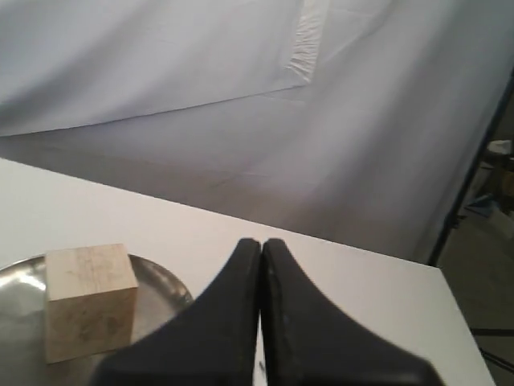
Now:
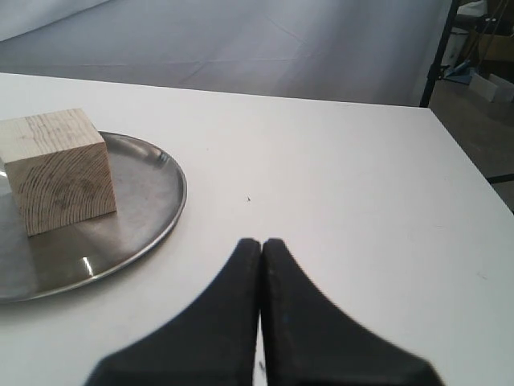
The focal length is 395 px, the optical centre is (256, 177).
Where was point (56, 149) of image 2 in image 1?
[96, 291]
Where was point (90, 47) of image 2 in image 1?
[137, 145]
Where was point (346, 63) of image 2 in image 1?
[366, 196]
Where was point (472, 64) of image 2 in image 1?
[494, 198]
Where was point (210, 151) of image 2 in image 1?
hidden
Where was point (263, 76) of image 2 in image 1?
[287, 194]
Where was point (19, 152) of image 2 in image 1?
[64, 289]
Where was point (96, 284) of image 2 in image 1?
out of view
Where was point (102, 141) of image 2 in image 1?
[135, 285]
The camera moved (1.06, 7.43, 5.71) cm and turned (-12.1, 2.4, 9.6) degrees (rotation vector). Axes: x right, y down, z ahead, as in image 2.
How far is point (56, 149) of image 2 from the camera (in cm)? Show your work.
Same point in image 1: (96, 291)
Lens distortion: small
Corrected for the turn = (96, 291) rotated by (12.1, -2.4, -9.6) degrees = (98, 231)
Parallax in y = 231 - 149 = 82 px
Pixels from centre = 231 - 177 = 54 px
Depth = (focal length * move down - pixels from centre * move ahead) / parallax = (395 * 7.43 - 54 * 5.71) / 82 = (2934.85 - 308.34) / 82 = 2626.51 / 82 = 32.0 cm
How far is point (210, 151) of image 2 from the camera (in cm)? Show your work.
Same point in image 1: hidden, so can't triangulate
Estimated depth ~ 50.6 cm
